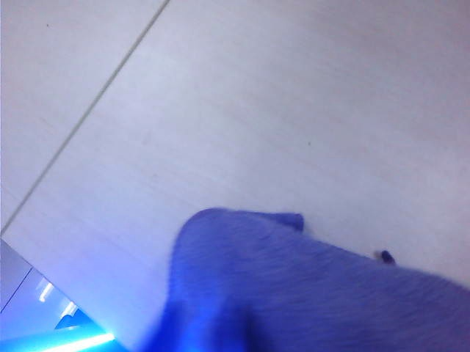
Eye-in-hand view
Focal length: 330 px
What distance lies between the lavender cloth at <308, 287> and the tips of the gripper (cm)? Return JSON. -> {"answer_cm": 10.7}
